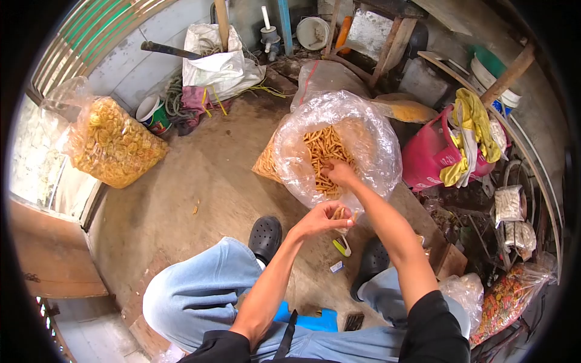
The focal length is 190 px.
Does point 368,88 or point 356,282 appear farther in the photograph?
point 368,88

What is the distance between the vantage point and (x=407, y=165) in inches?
25.68

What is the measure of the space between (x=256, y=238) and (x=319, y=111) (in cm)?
47.4

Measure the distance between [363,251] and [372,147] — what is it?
1.331 feet

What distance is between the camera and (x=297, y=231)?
1.306ft

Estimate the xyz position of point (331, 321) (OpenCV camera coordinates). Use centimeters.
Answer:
(14.1, 48.4, 53.9)

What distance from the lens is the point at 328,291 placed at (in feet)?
2.137

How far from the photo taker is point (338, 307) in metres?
0.631

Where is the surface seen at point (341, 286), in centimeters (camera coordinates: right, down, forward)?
(19.4, 39.3, 65.7)

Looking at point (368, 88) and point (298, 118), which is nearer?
point (298, 118)

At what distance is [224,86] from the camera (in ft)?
2.654

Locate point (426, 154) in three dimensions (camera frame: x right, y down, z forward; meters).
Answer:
(0.452, -0.115, 0.506)

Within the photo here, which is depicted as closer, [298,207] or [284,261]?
[284,261]

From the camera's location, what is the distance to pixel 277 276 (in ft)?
1.175

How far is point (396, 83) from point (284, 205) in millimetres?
1136

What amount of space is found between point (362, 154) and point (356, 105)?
0.508 ft

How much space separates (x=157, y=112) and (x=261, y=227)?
2.723 feet

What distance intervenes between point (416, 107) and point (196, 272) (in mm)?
851

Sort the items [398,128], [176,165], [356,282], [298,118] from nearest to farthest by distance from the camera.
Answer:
[298,118], [356,282], [398,128], [176,165]

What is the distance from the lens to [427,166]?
1.711ft

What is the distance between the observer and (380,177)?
1.680 feet

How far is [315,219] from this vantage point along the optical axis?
406mm

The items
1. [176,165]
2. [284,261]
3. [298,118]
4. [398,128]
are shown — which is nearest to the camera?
[284,261]
